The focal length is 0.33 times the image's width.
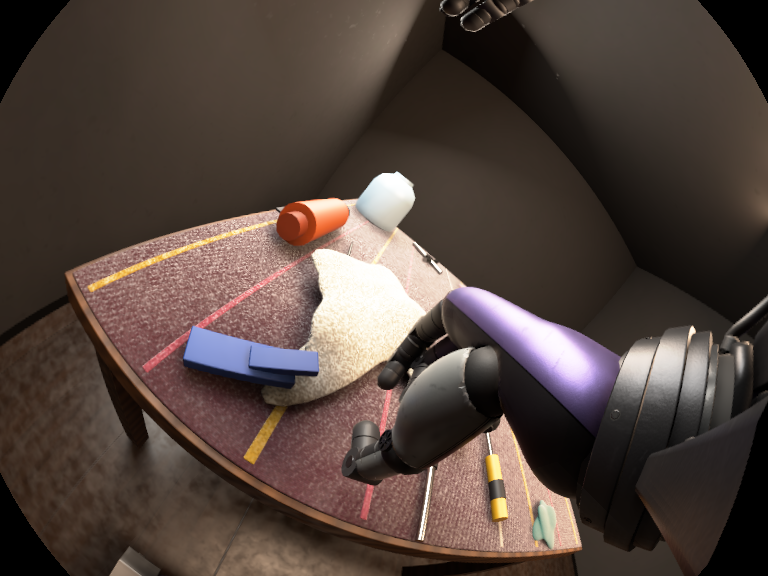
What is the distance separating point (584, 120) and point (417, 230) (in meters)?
2.162

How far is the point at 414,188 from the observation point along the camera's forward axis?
268.6 cm

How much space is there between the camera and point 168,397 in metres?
0.172

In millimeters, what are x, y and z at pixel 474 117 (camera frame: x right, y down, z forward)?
(1001, -1886, 2283)

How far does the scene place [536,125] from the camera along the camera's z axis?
217.4 centimetres

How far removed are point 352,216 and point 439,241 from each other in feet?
6.316

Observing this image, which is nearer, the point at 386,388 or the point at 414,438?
the point at 414,438

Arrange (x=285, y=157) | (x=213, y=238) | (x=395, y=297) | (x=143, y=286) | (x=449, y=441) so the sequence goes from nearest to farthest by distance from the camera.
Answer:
(x=449, y=441) < (x=143, y=286) < (x=213, y=238) < (x=395, y=297) < (x=285, y=157)

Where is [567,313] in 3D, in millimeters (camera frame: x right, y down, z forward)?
(2537, 353, 2910)

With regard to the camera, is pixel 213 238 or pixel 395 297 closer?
pixel 213 238

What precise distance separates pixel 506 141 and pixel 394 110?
4.264 ft

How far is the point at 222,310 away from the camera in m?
0.301

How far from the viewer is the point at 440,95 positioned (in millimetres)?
2244

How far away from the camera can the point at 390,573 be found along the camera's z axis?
0.561 m

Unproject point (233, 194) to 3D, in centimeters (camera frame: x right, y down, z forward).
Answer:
(-95.4, -59.3, 136.1)

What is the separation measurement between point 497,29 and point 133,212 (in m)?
2.713

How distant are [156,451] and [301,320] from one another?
762 mm

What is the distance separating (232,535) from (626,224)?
4127mm

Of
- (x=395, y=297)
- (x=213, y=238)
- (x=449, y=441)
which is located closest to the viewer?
(x=449, y=441)

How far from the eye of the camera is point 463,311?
16.5 centimetres

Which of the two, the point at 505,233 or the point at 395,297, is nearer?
the point at 395,297

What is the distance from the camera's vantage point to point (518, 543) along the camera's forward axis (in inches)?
9.84

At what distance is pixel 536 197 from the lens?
8.163 ft
